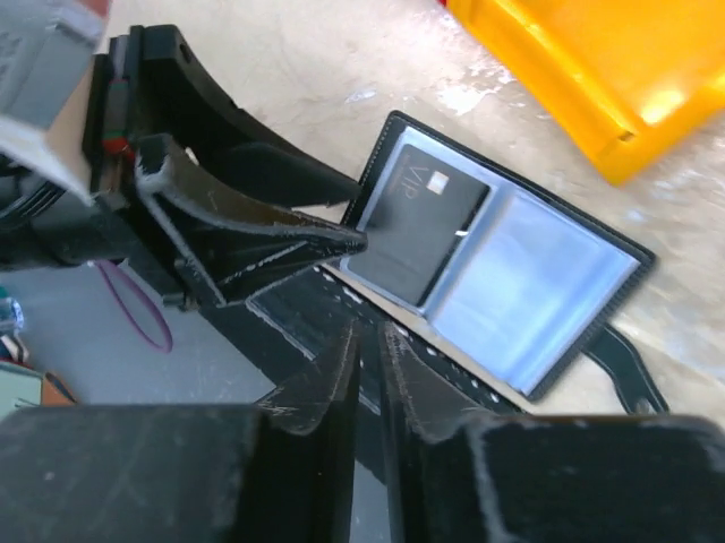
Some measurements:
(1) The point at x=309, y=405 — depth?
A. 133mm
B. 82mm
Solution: B. 82mm
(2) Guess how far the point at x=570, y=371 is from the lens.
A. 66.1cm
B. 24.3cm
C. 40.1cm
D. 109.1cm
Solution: B. 24.3cm
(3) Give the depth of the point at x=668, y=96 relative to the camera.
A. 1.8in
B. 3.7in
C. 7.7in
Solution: C. 7.7in
